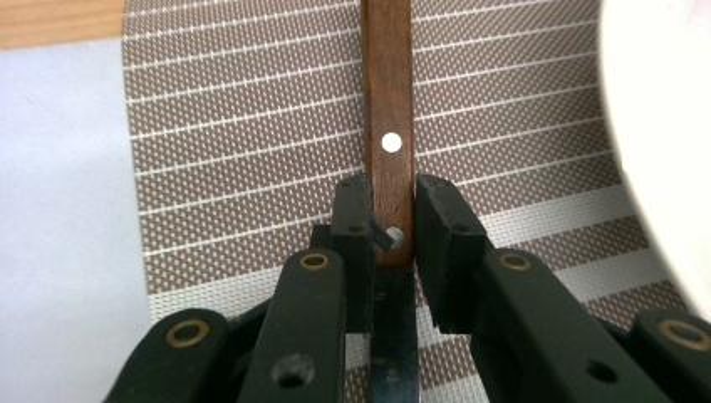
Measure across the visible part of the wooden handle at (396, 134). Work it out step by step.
Real size ≈ 1.3 cm
Endpoints: (366, 135), (413, 134)
Size in the image = √((413 - 366)² + (135 - 134)²) = 47 px
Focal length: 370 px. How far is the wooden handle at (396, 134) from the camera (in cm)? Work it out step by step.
Depth = focal length × real size / size in the image = 370 × 1.3 / 47 = 10.2 cm
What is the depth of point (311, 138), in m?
0.121
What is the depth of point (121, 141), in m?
0.117
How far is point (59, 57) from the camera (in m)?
0.124
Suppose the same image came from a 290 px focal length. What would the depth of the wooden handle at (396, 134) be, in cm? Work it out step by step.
Depth = focal length × real size / size in the image = 290 × 1.3 / 47 = 8.0 cm
